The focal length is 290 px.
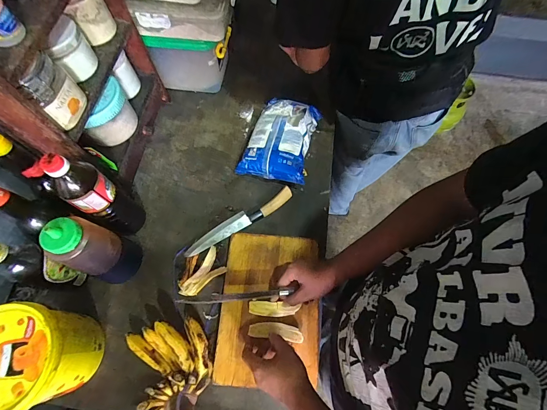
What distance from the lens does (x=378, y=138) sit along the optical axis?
787 millimetres

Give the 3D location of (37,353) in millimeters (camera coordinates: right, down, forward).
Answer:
(-365, 230, 448)

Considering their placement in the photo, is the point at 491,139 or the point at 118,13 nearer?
the point at 118,13

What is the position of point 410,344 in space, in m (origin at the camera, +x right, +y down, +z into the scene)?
(0.136, 0.139, 0.287)

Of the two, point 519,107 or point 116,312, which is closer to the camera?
point 116,312

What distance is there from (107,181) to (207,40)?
391 millimetres

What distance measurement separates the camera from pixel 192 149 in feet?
2.556

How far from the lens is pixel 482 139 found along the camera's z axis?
6.055ft

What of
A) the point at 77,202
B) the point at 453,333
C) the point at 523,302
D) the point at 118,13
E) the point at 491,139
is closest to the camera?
the point at 523,302

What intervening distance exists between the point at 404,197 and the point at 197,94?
4.252 feet

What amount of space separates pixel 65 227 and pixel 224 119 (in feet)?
1.599

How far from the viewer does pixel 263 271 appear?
2.068 ft

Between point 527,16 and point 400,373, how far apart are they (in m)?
1.364

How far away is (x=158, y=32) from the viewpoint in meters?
0.654

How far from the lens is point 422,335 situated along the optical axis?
0.282 metres

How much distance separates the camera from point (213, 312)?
23.91 inches

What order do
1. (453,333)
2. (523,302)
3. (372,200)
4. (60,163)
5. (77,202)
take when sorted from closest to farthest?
(523,302)
(453,333)
(60,163)
(77,202)
(372,200)

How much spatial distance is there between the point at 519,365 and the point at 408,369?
0.097m

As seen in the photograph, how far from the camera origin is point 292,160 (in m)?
0.685

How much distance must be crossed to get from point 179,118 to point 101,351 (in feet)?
1.965

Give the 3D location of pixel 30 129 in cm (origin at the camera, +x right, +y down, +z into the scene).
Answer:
(-39.7, -12.4, 47.3)

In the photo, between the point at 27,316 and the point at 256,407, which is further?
the point at 256,407

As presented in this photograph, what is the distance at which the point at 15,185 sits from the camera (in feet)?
1.752
